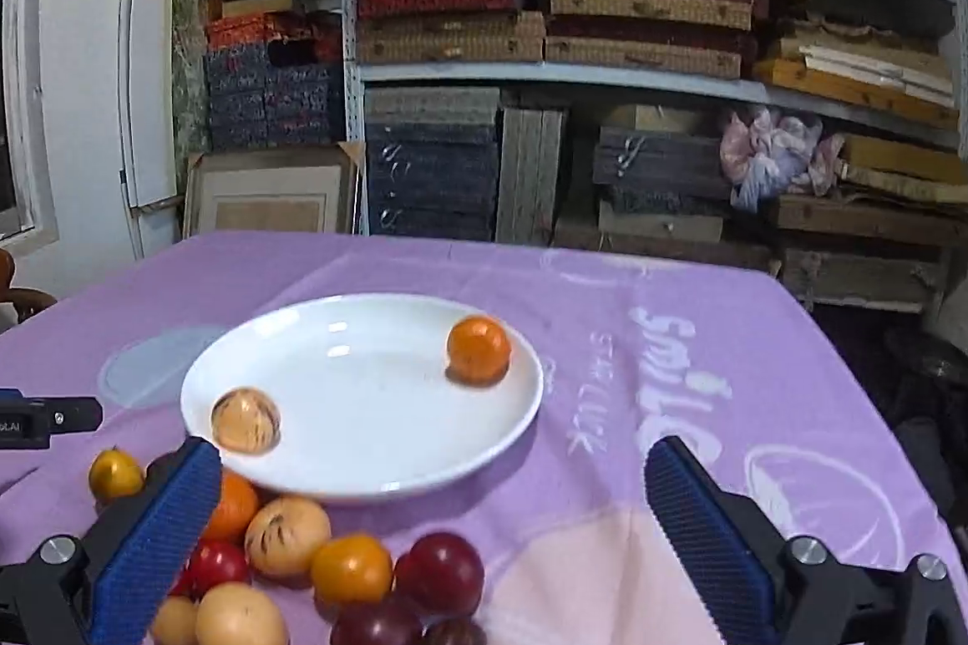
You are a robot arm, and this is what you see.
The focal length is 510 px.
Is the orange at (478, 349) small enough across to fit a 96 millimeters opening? Yes
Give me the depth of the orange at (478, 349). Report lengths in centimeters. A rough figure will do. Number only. 37
